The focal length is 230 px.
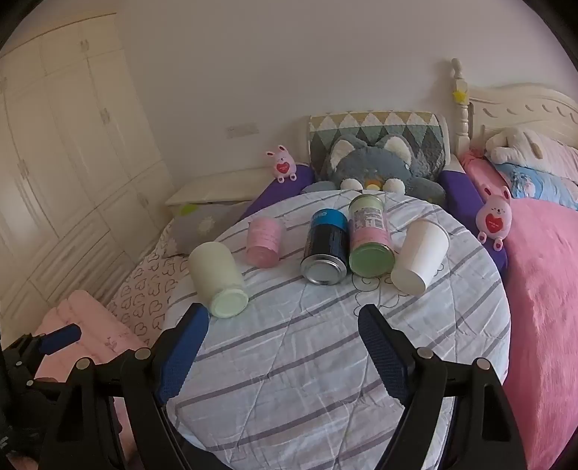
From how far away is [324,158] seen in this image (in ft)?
3.513

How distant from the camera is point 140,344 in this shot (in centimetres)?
61.2

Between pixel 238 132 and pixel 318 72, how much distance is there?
0.681 metres

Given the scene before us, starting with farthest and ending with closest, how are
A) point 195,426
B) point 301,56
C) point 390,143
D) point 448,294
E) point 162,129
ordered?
point 162,129 > point 301,56 > point 390,143 > point 448,294 > point 195,426

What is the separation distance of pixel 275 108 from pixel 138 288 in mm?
1325

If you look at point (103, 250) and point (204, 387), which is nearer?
point (204, 387)

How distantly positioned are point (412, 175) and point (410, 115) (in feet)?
1.073

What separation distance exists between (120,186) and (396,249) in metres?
1.933

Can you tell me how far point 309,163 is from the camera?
1.119 meters

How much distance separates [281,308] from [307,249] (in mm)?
91

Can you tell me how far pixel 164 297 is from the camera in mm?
1002

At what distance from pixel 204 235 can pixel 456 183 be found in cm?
118.5

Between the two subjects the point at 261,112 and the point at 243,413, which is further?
the point at 261,112

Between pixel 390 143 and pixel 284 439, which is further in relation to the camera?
pixel 390 143

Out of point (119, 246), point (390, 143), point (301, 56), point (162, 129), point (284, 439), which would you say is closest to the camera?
point (284, 439)

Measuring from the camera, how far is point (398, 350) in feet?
0.238

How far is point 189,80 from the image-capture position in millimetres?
1248

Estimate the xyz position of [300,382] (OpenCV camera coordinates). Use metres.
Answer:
(0.013, 0.162, 0.216)

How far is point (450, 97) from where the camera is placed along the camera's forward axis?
2.565 feet

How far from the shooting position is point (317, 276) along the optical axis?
0.314 m

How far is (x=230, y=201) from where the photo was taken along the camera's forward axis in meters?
1.302

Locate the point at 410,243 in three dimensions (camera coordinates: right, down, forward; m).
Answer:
(0.163, 0.009, 0.278)

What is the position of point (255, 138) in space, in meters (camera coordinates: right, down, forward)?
(-0.212, -0.636, 1.410)
